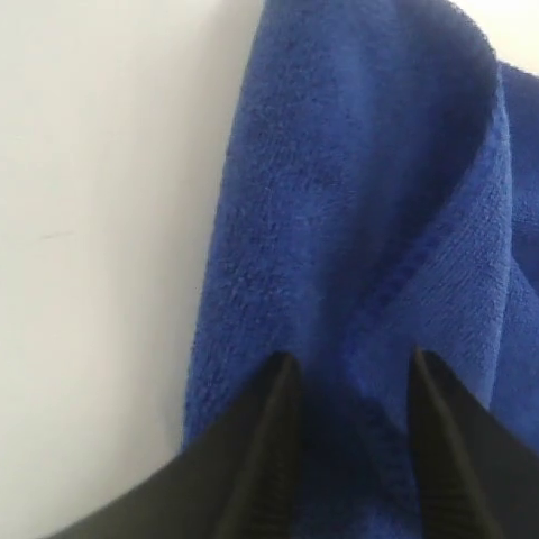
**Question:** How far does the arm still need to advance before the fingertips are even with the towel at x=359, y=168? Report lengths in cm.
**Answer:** 2.7

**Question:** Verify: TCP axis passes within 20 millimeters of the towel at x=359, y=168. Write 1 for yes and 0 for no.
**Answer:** 0

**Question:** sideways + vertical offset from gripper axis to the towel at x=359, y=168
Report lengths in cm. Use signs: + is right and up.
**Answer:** 0.2, 4.3

